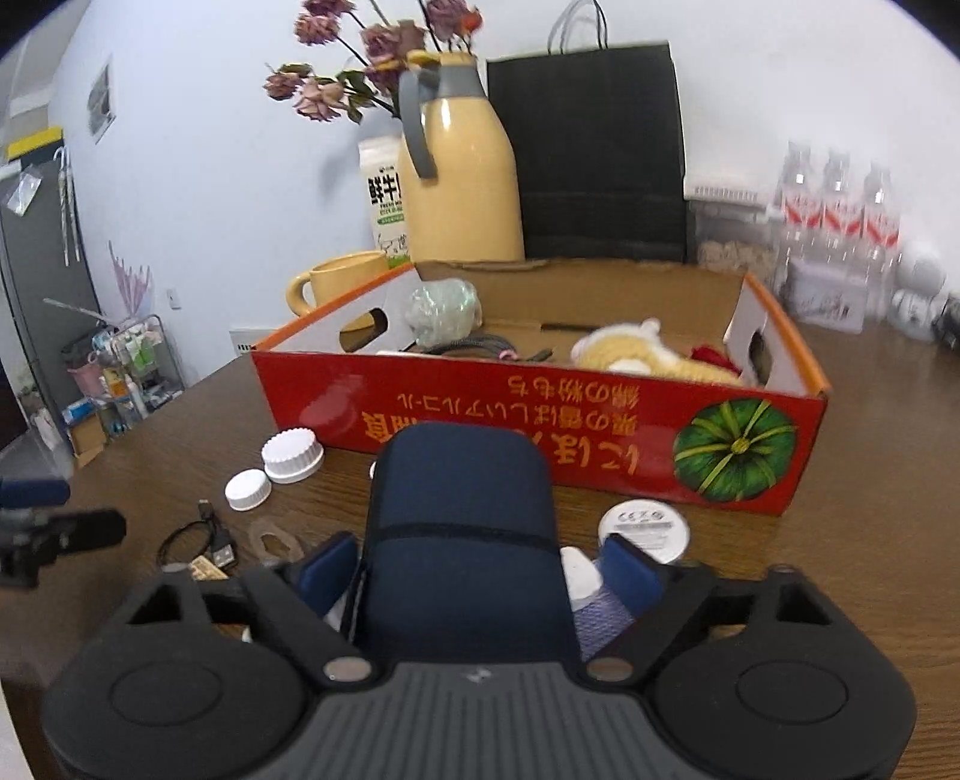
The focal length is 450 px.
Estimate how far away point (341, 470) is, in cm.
26.0
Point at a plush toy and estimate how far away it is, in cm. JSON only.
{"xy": [635, 356], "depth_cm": 20.7}
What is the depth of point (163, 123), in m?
0.861
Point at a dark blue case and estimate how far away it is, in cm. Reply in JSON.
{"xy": [465, 515], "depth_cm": 12.8}
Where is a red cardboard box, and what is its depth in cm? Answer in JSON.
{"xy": [540, 413], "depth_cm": 20.5}
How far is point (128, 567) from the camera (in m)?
0.201
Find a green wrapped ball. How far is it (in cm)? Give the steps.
Location: (441, 306)
Edge pixels: (405, 322), (478, 299)
Span in the image = sqrt((478 - 405)**2 + (322 - 299)**2) = 77 px
True span ~ 6.9 cm
Distance from the camera = focal length * true span / span in the image = 450 * 6.9 / 77 = 40.3 cm
